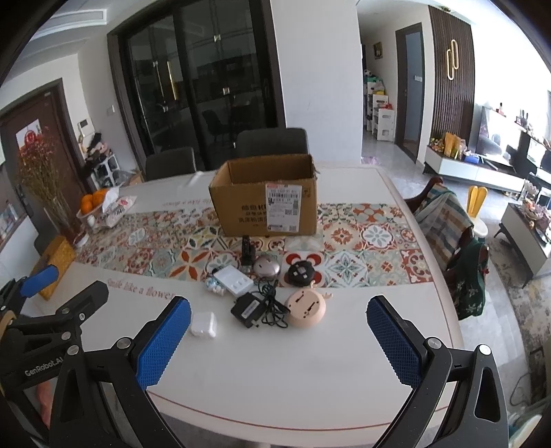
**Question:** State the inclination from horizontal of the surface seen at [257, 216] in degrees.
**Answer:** 88

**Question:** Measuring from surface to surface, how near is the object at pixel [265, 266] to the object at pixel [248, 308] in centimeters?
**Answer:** 5

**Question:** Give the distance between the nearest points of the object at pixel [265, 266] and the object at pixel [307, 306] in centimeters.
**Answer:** 7

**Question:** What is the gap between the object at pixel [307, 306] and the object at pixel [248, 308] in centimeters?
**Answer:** 3

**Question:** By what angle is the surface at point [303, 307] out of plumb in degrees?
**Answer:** 84

